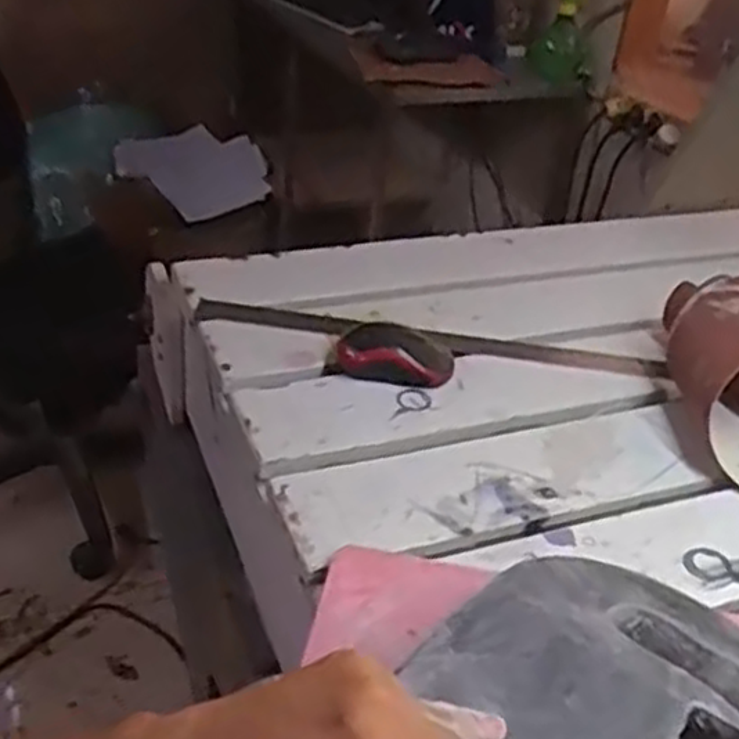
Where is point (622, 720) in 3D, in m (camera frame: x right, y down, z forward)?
(0.110, 0.152, 0.405)

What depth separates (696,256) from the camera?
0.997 meters

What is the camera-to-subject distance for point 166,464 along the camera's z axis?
1.627m

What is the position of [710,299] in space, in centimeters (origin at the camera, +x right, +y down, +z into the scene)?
(27.1, -5.6, 73.5)

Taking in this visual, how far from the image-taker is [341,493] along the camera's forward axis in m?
0.639

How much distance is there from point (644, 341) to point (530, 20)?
97.8 centimetres

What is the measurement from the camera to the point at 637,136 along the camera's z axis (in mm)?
1403

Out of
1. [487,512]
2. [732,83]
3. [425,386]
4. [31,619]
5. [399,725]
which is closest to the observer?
[399,725]

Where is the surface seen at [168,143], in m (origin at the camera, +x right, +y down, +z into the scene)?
(-0.430, -0.484, 1.997)

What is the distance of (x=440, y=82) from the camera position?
149.1 centimetres

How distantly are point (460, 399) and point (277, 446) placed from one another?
0.155 meters

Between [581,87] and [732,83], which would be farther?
[581,87]

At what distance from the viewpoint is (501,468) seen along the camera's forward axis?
0.674 meters

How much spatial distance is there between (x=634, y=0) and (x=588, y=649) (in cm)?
122.7

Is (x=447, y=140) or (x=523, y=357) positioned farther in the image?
(x=447, y=140)

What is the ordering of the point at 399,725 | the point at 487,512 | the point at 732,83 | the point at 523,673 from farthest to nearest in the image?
the point at 732,83 > the point at 487,512 > the point at 523,673 > the point at 399,725

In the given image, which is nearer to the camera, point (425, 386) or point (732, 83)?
point (425, 386)

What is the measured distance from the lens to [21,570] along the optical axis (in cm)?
155.6

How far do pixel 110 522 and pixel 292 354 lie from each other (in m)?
1.013

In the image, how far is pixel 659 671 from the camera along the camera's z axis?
17.63 inches

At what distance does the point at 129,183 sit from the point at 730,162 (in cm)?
119.6

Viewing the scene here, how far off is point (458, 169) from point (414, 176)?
0.081 m

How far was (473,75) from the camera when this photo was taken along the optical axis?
148.9cm
